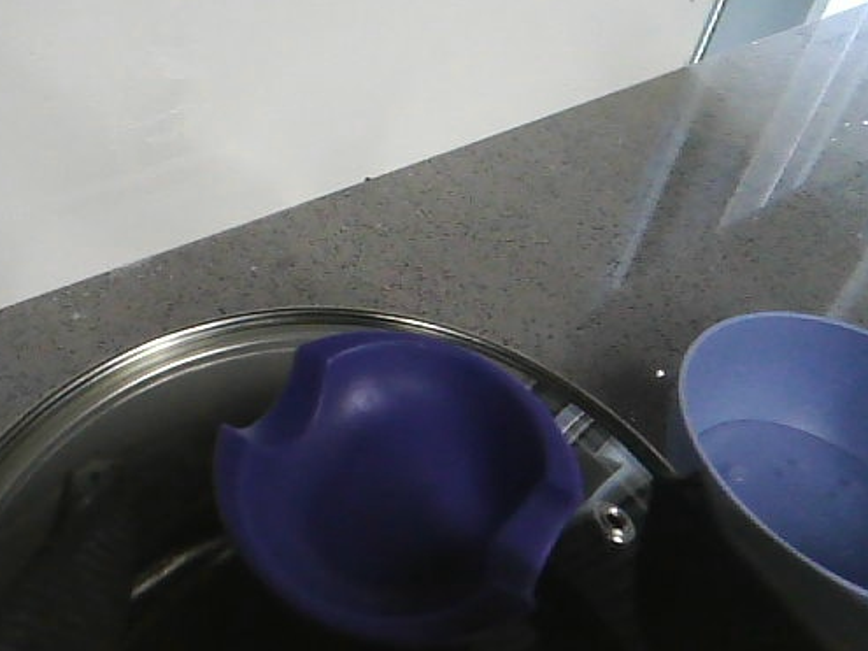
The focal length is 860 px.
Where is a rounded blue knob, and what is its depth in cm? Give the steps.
Pixel: (395, 485)
Edge pixels: (256, 421), (546, 559)
Size in the image = √((546 − 256)² + (559 − 421)²) = 321 px
True size ≈ 5.3 cm
Depth = focal length × true size / size in the image = 860 × 5.3 / 321 = 14.2 cm
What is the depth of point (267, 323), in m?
0.23
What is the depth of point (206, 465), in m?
0.20
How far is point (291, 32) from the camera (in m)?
0.43
